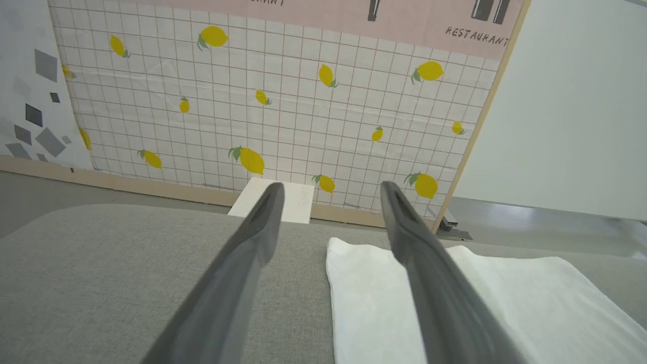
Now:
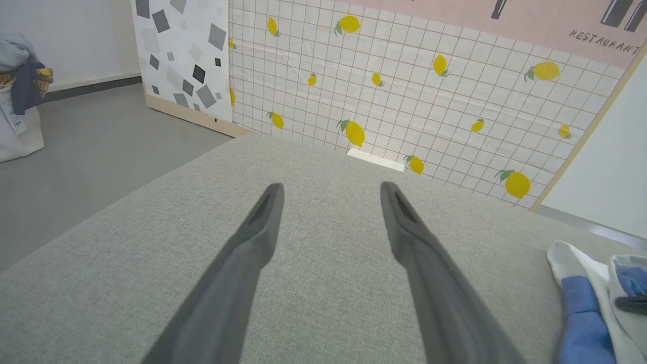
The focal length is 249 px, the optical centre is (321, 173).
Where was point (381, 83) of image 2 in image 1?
[268, 100]
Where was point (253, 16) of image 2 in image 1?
[89, 34]
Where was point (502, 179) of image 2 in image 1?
[411, 183]
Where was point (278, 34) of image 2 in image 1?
[127, 55]
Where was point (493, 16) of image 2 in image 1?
[369, 18]
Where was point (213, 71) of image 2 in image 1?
[51, 109]
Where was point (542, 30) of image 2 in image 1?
[419, 29]
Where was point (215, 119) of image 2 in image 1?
[71, 169]
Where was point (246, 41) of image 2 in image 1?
[87, 67]
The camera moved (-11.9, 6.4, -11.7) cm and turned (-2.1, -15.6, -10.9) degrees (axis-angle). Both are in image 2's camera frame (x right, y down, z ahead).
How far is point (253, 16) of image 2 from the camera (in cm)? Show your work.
In image 1: (89, 34)
Lens distortion: too large to triangulate
Estimated depth ~ 91.5 cm
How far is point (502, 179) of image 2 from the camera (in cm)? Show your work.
In image 1: (411, 183)
Lens distortion: small
Without the rotation = (411, 183) rotated by (2.1, 15.6, 10.9) degrees = (494, 201)
Shift in y = 201 - 179 = 22 px
Pixels from centre = 201 - 173 = 28 px
Depth = (focal length * move down - pixels from centre * move ahead) / shift = (249 * 6.4 - 28 * (-11.7)) / 22 = (1593.6 - (-327.6)) / 22 = 1921.2 / 22 = 87.3 cm
